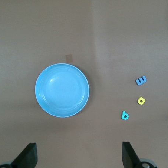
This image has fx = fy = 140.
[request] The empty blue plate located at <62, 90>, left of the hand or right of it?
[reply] left
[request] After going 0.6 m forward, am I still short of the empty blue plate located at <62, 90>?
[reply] no
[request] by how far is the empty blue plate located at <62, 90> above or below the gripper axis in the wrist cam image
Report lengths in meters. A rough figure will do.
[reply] up by 0.03 m
